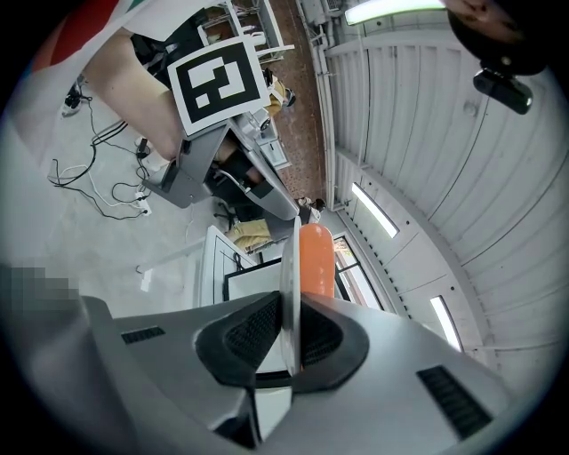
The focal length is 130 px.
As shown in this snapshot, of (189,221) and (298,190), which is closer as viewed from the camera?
(189,221)

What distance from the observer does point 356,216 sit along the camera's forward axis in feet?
10.96

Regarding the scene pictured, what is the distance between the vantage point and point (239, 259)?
2.588ft

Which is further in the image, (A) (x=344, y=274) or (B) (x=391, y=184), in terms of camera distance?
(A) (x=344, y=274)

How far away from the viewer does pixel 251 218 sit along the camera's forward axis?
8.317ft

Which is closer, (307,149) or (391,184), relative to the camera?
(391,184)

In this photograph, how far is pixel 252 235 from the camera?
6.738 feet

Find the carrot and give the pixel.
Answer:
(316, 260)

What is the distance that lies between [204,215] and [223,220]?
56.5 cm

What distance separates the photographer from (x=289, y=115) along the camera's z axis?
2.12m

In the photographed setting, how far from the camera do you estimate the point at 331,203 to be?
3.68 meters

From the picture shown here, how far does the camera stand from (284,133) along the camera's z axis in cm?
239.1

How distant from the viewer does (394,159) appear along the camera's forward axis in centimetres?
149.2

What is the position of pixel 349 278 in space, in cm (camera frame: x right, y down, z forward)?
(165.2, 132.9, 315.9)

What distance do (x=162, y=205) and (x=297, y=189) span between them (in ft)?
9.90

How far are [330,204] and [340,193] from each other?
453mm

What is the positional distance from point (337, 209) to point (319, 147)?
1.90 m

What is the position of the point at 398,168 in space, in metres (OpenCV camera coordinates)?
(1.601, -0.841, 1.480)
